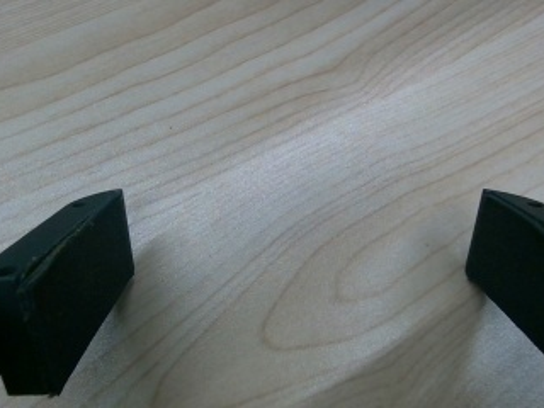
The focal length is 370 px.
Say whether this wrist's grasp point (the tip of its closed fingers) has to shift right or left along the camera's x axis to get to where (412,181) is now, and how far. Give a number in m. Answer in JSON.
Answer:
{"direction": "right", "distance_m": 0.036}

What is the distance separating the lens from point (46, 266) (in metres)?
0.06

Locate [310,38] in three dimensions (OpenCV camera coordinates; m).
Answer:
(0.015, -0.066, 0.146)

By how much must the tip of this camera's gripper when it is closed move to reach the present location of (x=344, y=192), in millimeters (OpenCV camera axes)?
(14, -11, 2)

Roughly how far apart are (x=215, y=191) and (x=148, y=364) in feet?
0.17

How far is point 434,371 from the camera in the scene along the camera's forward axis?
9.3 centimetres

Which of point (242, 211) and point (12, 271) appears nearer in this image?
point (12, 271)

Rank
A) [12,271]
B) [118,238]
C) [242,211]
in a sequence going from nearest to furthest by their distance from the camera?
[12,271], [118,238], [242,211]

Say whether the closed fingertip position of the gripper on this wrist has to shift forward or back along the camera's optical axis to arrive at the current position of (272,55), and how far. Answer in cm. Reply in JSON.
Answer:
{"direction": "forward", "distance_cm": 2.8}

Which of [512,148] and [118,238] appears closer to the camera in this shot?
[118,238]

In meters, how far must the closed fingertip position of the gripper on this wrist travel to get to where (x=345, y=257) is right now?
0.02

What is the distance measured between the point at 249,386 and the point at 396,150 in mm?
85

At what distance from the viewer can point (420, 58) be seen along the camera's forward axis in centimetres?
14.3

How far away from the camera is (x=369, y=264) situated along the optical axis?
0.11m

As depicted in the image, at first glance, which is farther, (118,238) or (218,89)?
(218,89)

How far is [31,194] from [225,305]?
0.07m

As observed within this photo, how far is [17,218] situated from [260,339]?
0.08m

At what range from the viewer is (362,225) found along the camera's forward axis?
0.11 metres

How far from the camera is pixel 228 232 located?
10.9cm

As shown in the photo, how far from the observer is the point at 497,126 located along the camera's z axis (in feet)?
0.42

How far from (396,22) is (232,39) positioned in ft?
0.22

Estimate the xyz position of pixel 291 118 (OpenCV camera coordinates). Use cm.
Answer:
(0.7, -3.0, 12.8)

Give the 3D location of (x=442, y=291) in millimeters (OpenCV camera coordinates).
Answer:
(48, 24, 103)

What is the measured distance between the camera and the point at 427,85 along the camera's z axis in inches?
5.38

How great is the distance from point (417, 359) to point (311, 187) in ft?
0.18

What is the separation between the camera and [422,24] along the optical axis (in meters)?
0.15

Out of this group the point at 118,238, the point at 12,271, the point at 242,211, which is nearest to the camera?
the point at 12,271
